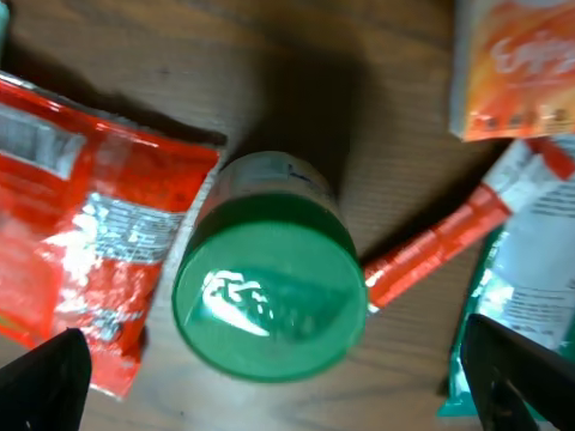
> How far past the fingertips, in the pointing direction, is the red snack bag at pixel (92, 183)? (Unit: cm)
8.5
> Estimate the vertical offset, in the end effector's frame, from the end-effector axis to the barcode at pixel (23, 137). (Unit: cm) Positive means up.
3.2
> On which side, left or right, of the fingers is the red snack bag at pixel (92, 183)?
left
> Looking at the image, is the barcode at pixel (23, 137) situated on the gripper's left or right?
left
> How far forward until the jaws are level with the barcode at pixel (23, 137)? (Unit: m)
0.092
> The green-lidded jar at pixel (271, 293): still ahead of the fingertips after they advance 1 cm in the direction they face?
Yep.
